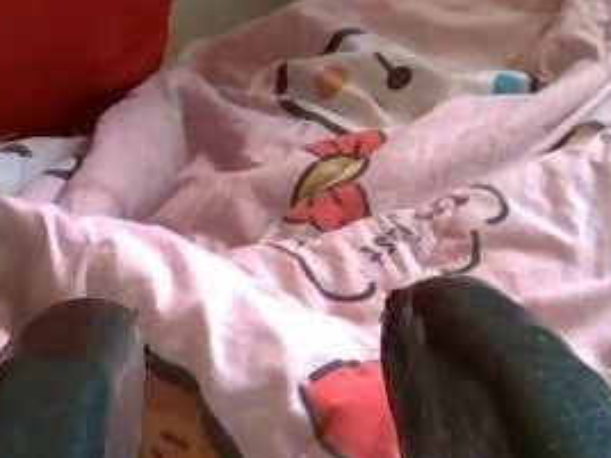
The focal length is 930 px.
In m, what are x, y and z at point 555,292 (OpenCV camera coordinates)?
(0.146, 0.038, 0.547)

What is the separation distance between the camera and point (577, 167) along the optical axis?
0.624m

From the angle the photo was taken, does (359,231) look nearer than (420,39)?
Yes

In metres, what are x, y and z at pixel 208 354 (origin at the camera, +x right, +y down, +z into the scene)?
(-0.044, 0.056, 0.398)

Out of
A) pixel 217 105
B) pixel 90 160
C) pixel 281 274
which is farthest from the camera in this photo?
pixel 217 105

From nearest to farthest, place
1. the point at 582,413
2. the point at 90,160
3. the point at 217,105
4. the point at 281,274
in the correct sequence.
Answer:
the point at 582,413 < the point at 281,274 < the point at 90,160 < the point at 217,105

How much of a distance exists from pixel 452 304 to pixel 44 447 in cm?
4.4

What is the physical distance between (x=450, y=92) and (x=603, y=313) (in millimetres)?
269

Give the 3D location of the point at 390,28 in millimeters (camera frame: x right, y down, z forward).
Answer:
(74, -178, 846)

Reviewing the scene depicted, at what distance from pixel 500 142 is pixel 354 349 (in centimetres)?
28.5

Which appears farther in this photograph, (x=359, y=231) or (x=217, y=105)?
(x=217, y=105)

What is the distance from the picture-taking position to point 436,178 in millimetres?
631

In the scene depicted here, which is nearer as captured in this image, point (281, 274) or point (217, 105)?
point (281, 274)

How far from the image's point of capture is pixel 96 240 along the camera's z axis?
0.410 metres

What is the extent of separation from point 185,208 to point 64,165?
10.0 cm

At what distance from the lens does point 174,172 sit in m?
0.684

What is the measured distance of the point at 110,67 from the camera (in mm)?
769

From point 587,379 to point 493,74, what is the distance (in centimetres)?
71.6

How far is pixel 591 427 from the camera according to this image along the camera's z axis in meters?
0.067

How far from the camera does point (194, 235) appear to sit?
0.584 meters

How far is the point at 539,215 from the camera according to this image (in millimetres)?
592

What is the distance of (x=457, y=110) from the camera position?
2.281ft

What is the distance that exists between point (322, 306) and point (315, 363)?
114 millimetres
